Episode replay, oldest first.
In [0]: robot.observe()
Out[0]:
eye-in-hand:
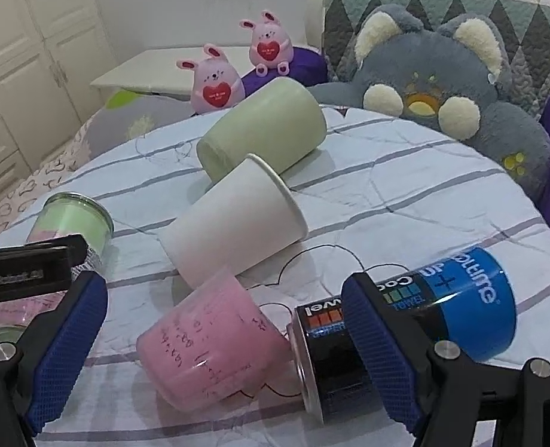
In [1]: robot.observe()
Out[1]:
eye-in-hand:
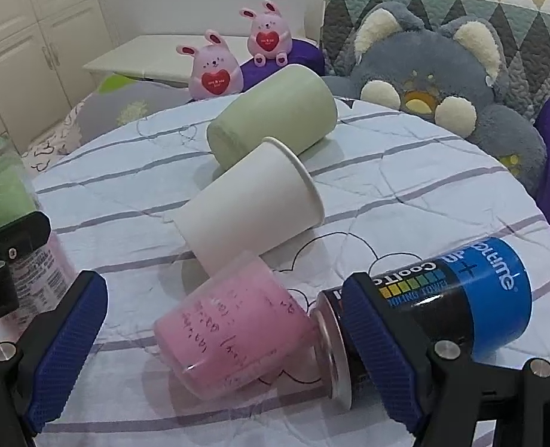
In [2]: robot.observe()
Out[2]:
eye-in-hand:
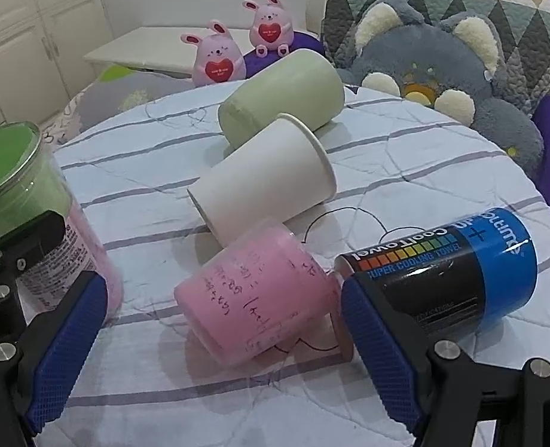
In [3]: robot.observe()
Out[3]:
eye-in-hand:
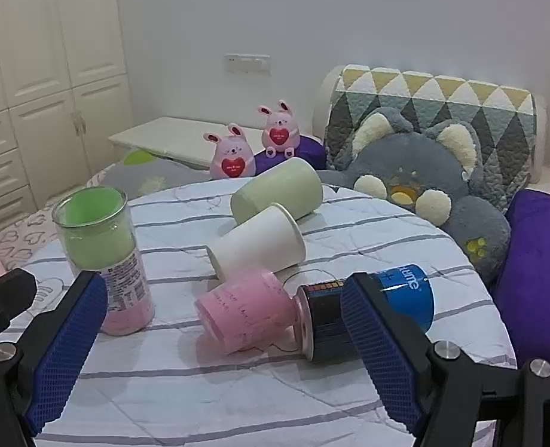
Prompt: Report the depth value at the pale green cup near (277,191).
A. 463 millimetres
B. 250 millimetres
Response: A.

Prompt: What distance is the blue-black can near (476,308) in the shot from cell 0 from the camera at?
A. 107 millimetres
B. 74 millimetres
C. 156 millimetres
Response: C.

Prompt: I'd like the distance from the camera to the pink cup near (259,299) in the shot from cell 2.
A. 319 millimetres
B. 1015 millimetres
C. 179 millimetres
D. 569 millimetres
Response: C.

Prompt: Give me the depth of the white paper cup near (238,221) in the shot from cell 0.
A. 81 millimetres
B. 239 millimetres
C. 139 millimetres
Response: B.

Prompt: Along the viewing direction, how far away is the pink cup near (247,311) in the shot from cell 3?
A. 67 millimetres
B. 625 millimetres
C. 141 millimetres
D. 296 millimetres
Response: D.

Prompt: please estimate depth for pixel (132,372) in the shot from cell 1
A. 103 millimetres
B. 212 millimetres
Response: B.

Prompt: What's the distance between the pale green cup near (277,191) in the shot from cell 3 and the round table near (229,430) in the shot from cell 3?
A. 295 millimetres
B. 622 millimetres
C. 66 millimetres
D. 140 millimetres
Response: A.

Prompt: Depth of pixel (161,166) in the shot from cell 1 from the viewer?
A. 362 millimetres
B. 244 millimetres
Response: A.

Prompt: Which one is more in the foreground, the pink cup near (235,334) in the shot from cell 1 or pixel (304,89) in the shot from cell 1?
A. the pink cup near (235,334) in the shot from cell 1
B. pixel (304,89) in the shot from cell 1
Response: A.

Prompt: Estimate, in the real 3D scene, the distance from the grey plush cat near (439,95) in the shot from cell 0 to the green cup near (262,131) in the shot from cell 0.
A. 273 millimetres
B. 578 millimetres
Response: B.

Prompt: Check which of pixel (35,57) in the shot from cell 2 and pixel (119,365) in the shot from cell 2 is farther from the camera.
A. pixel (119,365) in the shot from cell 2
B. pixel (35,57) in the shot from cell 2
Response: B.

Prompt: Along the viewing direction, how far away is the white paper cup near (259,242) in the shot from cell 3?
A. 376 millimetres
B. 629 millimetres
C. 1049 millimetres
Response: A.

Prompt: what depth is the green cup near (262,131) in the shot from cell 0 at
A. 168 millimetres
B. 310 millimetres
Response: B.

